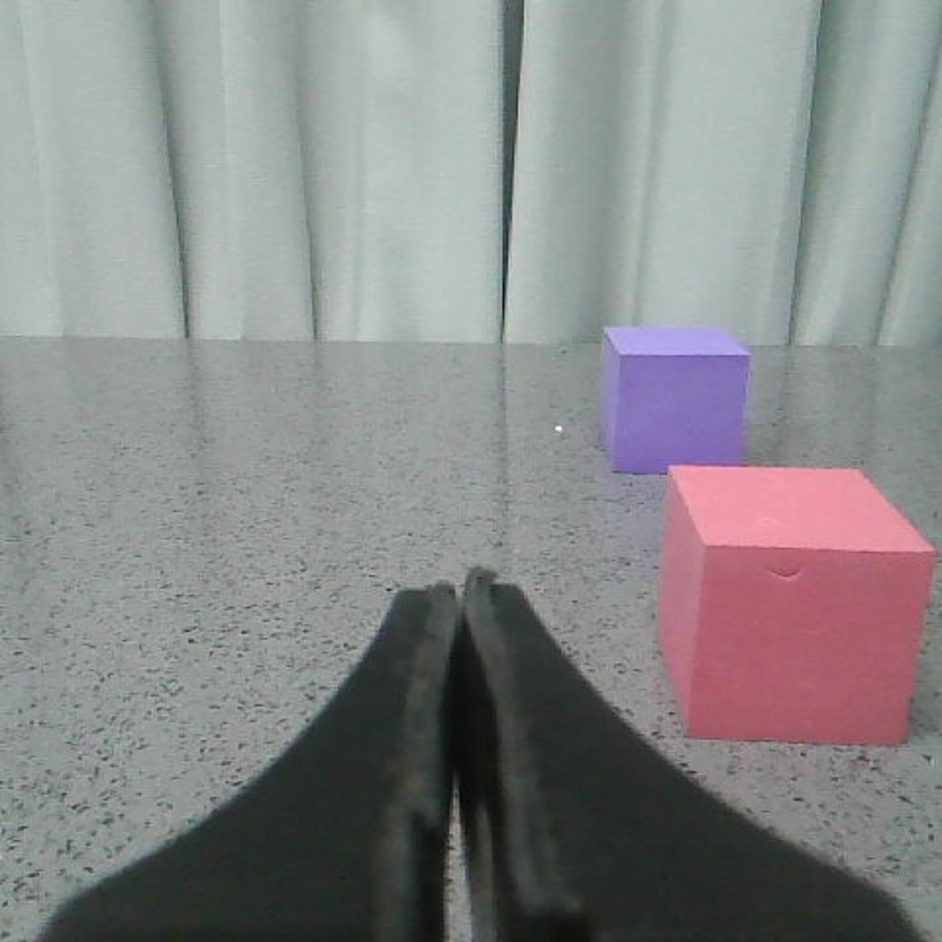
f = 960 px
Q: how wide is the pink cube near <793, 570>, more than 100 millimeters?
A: No
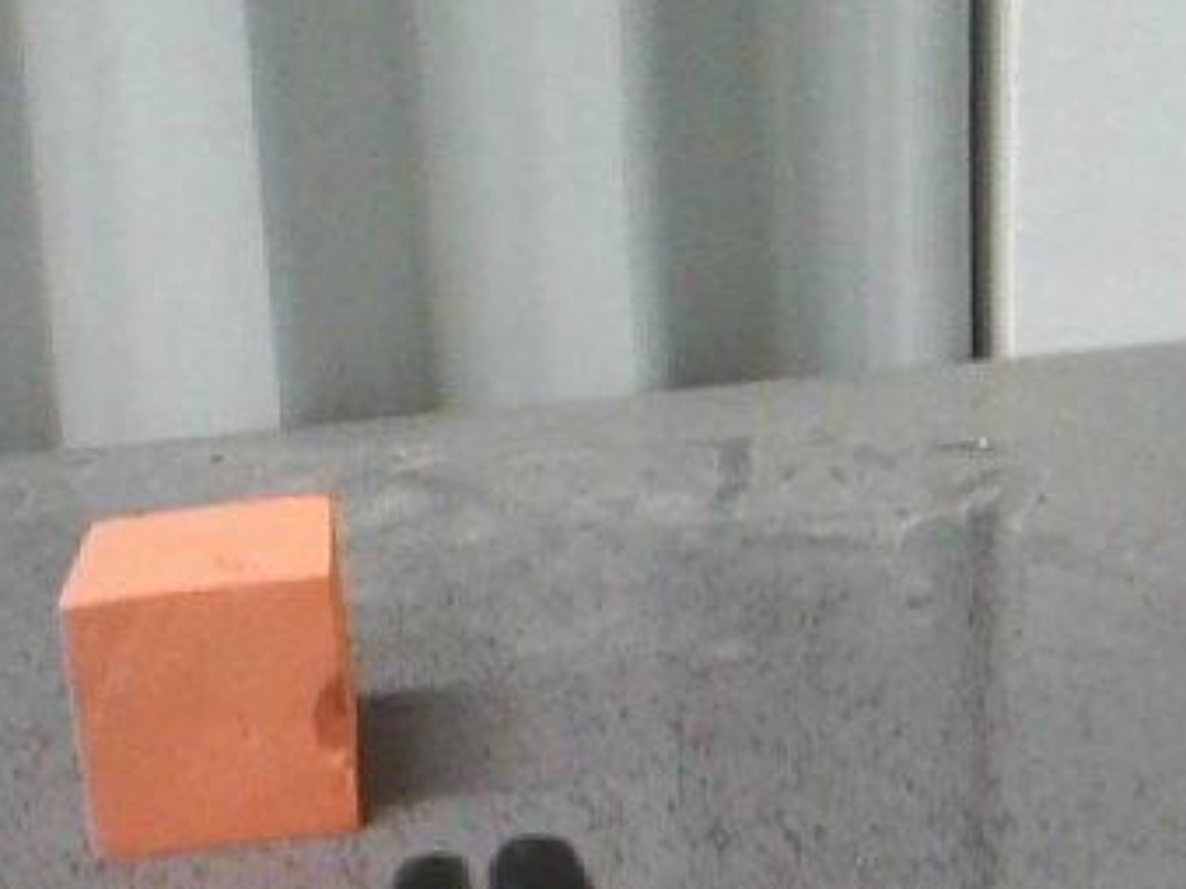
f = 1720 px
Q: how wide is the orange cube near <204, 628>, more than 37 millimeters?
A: Yes
